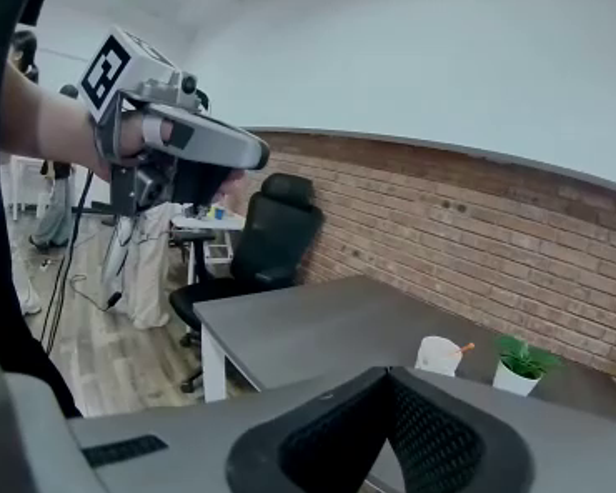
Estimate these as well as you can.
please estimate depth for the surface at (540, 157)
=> Around 22.0 inches.
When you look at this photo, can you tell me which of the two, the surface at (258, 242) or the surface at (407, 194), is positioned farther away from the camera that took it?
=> The surface at (258, 242).
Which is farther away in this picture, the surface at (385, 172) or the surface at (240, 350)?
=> The surface at (385, 172).
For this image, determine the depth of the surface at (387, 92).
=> Around 38.4 inches.
